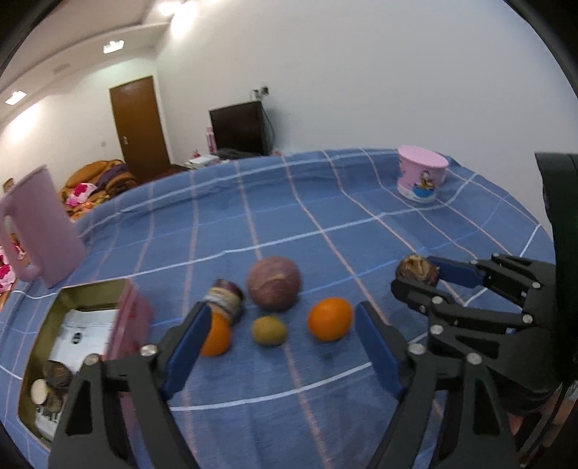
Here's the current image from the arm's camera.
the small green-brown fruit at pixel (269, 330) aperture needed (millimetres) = 29
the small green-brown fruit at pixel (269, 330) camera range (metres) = 0.163
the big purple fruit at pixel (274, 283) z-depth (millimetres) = 175
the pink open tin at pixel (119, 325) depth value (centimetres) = 14.3
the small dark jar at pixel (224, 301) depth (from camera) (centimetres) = 17.9
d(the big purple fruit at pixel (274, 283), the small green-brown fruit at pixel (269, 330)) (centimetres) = 3.8
